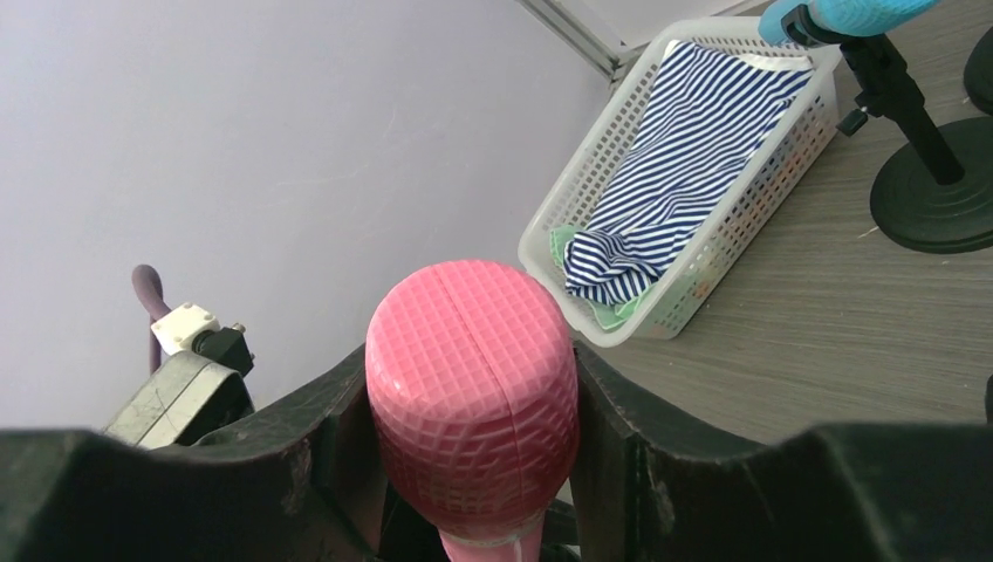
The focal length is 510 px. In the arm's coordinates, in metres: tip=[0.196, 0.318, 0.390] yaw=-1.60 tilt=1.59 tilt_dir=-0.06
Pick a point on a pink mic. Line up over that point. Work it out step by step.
Pink mic: at (470, 360)
Where the gripper would land: (945, 554)
Offset right in the picture ≈ 0.031 m (measured in the arm's xy plane; from this camera angle, the point appears left of the landing spot)
Offset up in the picture ≈ -0.031 m (measured in the arm's xy plane; from this camera angle, the point appears above the landing spot)
Picture right, in the arm's axes = (cos(yaw), sin(yaw)) = (cos(-1.60), sin(-1.60)) = (-0.029, -1.000)
Picture up, in the arm's axes = (-sin(yaw), cos(yaw)) = (1.000, -0.029)
Move = offset right × picture right + offset up × picture up = 0.031 × (-0.029, -1.000) + (-0.031) × (1.000, -0.029) = (-0.032, -0.030) m
New position = tip + move = (0.196, 0.318) + (-0.032, -0.030) = (0.164, 0.288) m
Distance to move = √((-0.032)² + (-0.030)²) = 0.044 m
Lined up before moving (within 0.02 m)? 0.044 ≥ 0.02, so no
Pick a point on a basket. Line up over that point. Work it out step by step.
Basket: at (791, 149)
Where the gripper would land: (945, 554)
Offset right in the picture ≈ 0.067 m (measured in the arm's xy plane; from this camera angle, the point appears left of the landing spot)
Offset up in the picture ≈ 0.311 m
Picture right, in the arm's axes = (cos(yaw), sin(yaw)) = (cos(-1.60), sin(-1.60)) = (-0.029, -1.000)
Picture up, in the arm's axes = (-sin(yaw), cos(yaw)) = (1.000, -0.029)
Move = offset right × picture right + offset up × picture up = 0.067 × (-0.029, -1.000) + 0.311 × (1.000, -0.029) = (0.309, -0.076) m
New position = tip + move = (0.196, 0.318) + (0.309, -0.076) = (0.505, 0.242) m
Distance to move = √(0.309² + (-0.076)²) = 0.318 m
Lined up before moving (within 0.02 m)? 0.318 ≥ 0.02, so no
